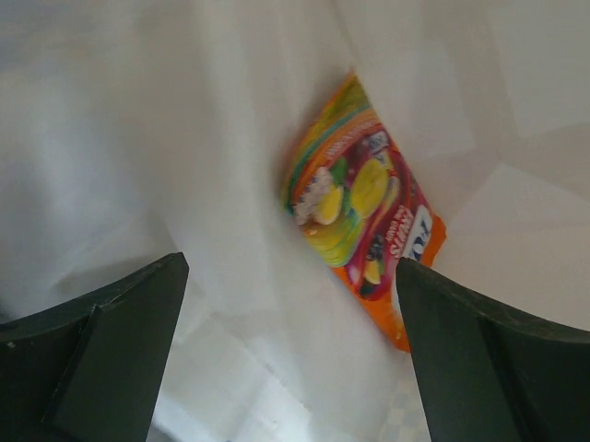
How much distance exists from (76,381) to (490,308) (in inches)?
3.84

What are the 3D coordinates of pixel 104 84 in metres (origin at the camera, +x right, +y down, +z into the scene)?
(-0.082, -0.060, 0.154)

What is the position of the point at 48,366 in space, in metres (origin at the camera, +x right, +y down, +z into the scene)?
(-0.046, 0.027, 0.067)

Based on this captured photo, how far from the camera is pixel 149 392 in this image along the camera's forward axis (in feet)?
0.373

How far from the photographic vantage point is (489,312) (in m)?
0.088

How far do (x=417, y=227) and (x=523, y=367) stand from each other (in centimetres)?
22.2

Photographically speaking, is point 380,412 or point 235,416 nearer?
point 235,416

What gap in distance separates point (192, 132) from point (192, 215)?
43 mm

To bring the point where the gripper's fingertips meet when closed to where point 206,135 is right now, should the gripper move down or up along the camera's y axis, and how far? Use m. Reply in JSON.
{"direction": "up", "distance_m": 0.062}

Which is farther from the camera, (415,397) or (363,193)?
(415,397)

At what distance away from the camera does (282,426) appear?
20.6cm

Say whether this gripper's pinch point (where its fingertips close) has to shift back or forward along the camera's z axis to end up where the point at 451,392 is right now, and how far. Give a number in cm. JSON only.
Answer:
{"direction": "back", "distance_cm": 5.2}

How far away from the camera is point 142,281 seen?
111mm

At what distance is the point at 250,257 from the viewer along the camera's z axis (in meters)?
0.201

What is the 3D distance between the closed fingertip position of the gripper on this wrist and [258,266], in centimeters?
5.8

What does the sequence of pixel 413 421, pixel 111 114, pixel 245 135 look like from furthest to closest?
pixel 413 421
pixel 245 135
pixel 111 114

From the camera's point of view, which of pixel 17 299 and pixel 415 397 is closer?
pixel 17 299

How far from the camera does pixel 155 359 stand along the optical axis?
11.8 centimetres

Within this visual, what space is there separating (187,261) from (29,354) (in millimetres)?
112

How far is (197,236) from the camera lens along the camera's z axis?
0.179 meters

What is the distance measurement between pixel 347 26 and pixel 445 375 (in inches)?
10.41

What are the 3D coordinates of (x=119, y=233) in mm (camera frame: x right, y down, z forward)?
(-75, 5, 153)

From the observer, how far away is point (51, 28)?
0.142 m

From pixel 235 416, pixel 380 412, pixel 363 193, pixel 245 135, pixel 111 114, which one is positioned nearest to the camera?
pixel 111 114

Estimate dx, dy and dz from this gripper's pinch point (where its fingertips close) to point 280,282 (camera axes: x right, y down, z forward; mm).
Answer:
(-6, 18, 65)

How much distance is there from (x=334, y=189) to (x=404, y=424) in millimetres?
211

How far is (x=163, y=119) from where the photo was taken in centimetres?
17.2
